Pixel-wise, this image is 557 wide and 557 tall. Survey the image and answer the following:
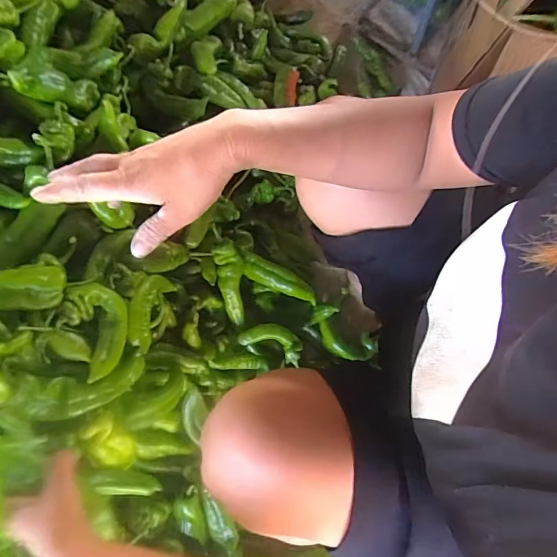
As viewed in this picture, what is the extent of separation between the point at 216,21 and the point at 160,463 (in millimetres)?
789

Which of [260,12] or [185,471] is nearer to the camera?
[185,471]

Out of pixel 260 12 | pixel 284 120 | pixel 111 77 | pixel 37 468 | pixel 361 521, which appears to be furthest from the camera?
pixel 260 12

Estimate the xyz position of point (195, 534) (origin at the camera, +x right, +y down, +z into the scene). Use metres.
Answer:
(-0.133, 0.410, 0.685)

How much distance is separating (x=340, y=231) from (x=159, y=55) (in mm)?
519

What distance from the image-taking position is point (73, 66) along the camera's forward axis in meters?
0.652

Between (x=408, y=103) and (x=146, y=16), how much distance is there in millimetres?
641

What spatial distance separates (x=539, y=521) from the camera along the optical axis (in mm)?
194

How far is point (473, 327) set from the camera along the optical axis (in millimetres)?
306

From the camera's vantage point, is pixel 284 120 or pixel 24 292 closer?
pixel 284 120

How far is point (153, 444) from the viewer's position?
26.29 inches

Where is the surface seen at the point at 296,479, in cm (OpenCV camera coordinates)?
(1.5, 16.6, 35.4)

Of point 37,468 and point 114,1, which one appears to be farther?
point 114,1

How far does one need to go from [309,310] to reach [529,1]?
540mm

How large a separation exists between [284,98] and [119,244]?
0.469m

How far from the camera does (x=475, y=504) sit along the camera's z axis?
229 millimetres

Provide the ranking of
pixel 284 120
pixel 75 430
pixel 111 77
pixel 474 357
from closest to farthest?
pixel 474 357, pixel 284 120, pixel 75 430, pixel 111 77

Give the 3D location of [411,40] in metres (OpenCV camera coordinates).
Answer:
(0.298, -0.534, 0.960)

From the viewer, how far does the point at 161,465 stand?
0.695 m

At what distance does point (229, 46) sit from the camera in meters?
0.908

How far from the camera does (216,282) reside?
0.748 m

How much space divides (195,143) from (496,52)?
1.522 ft

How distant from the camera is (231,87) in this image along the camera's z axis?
78.8 cm
